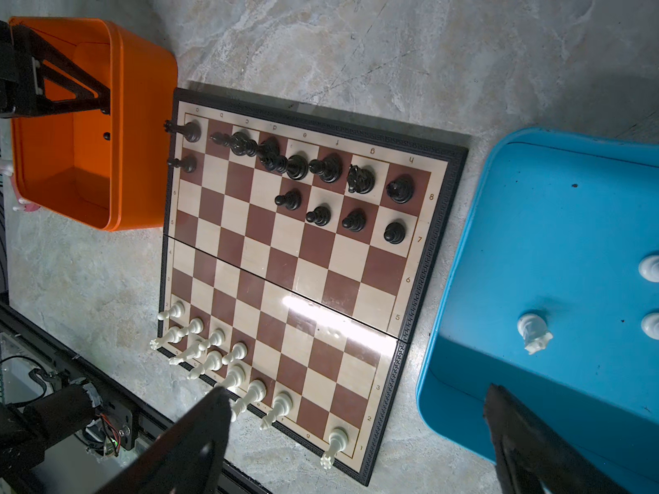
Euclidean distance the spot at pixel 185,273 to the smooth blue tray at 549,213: 34 cm.
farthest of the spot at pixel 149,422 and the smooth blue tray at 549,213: The spot at pixel 149,422.
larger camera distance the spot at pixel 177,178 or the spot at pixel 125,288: The spot at pixel 125,288.
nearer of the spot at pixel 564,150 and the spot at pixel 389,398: The spot at pixel 564,150.
